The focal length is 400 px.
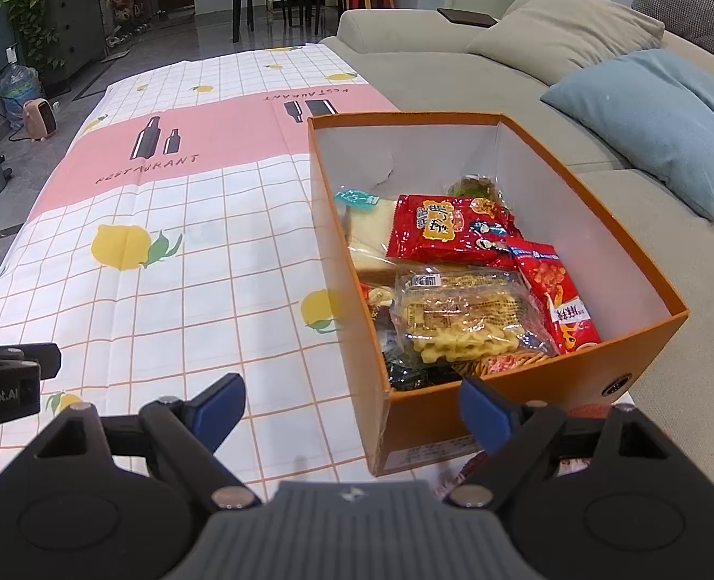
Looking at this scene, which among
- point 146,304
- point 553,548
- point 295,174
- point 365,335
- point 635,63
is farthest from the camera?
point 635,63

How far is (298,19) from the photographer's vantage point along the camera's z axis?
3401 millimetres

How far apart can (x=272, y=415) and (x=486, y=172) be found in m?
0.353

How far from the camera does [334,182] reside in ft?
1.385

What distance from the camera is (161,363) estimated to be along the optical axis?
1.006 ft

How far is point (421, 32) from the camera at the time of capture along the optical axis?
3.426 ft

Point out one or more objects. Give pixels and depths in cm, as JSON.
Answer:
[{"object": "red bag", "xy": [447, 231], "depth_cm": 34.7}, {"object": "orange cardboard box", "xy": [423, 419], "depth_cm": 19.1}, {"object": "beige sofa", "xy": [468, 66], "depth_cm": 88.4}, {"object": "blue cushion", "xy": [668, 128], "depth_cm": 48.3}]

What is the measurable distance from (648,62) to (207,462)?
1013mm

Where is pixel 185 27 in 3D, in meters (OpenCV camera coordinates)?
(-1.928, -2.941, 3.553)

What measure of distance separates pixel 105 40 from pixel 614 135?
4308 mm

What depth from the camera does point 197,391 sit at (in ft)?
0.959

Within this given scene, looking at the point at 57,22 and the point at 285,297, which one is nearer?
the point at 285,297

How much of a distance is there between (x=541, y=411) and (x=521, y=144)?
36.2cm

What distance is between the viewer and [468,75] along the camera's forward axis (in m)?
0.825

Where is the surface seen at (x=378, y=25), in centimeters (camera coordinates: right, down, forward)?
(6.6, -80.4, 104.5)

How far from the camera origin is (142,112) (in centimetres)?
69.3

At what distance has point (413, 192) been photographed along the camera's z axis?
450 mm

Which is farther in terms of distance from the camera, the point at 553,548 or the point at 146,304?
the point at 146,304
